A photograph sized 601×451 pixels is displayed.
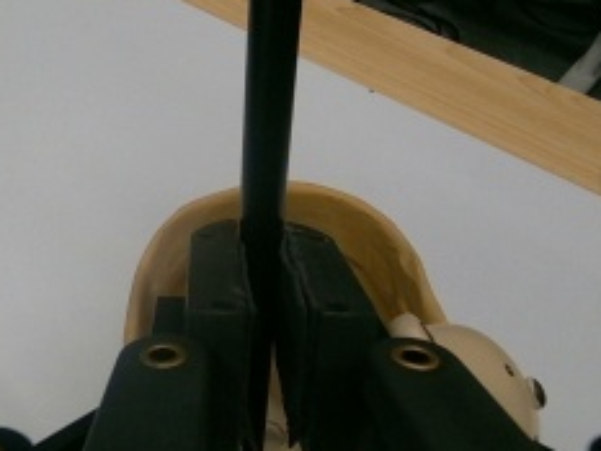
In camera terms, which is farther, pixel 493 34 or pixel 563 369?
pixel 493 34

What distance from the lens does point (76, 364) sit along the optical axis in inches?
7.12

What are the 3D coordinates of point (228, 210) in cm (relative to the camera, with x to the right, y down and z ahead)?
(-1.6, -0.3, 12.2)

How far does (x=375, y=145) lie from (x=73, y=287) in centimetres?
14.9

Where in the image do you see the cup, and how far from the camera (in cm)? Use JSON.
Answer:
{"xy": [385, 261], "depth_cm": 13.6}

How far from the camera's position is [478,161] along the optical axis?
0.877 feet

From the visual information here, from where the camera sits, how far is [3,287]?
0.642ft

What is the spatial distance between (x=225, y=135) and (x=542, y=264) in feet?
0.47

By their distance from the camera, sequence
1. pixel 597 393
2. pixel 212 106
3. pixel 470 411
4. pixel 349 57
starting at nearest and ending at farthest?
pixel 470 411 → pixel 597 393 → pixel 212 106 → pixel 349 57

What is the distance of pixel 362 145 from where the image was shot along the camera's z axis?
0.27 metres

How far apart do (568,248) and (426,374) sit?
7.48 inches

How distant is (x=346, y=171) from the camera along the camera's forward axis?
25.5 cm

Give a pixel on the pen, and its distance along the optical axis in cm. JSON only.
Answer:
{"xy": [269, 135], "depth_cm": 9.4}

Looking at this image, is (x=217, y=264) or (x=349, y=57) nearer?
(x=217, y=264)

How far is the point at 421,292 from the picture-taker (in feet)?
0.40

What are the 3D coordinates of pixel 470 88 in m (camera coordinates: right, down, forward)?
(0.093, -0.076, 0.338)

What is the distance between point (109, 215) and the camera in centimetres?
22.4

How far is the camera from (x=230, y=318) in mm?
79

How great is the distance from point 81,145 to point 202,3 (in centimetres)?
16.7
